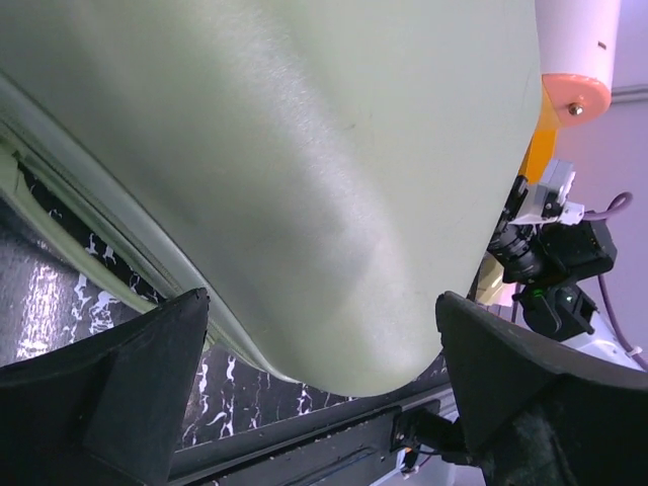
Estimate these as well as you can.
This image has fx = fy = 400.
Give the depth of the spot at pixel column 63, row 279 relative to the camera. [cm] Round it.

29 centimetres

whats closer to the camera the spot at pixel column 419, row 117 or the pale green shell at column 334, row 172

The pale green shell at column 334, row 172

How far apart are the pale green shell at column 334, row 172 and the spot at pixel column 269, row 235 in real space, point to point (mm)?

38 millimetres

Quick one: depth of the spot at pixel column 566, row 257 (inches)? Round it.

18 inches

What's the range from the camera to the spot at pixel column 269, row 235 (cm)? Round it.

17 centimetres

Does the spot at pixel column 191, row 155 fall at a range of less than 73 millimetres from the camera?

No

